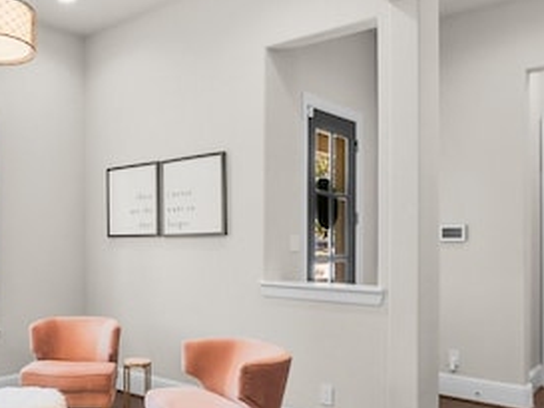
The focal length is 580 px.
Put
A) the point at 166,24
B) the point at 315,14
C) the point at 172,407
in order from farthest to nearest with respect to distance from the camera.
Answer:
the point at 166,24 → the point at 315,14 → the point at 172,407

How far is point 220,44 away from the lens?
4.38 meters

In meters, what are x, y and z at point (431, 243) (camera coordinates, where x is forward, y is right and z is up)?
(3.55, 0.85, -0.24)

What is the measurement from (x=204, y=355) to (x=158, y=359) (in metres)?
1.39

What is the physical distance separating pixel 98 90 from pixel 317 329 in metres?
2.87

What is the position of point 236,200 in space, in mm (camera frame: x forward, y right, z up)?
(4248, -284, 23)

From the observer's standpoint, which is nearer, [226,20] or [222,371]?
[222,371]

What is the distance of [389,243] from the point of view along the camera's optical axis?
3496 millimetres

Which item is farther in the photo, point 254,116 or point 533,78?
point 533,78

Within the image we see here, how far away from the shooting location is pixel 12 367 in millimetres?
4385

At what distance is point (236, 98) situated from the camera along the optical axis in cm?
428

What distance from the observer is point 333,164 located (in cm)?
523

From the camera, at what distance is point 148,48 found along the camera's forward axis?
4.78 m

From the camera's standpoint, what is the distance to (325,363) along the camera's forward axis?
3.85m

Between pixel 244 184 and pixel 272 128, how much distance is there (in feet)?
1.40

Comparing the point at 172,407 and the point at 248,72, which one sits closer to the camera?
the point at 172,407

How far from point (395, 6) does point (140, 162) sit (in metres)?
2.25

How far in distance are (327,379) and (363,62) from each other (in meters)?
3.07

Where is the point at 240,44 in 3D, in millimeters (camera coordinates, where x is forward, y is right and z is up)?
(4279, -262, 1129)

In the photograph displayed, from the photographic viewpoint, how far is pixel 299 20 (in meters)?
4.03

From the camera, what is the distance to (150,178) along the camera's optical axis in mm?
4665

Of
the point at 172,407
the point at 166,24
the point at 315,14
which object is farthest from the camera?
the point at 166,24

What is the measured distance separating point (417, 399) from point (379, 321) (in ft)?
1.70
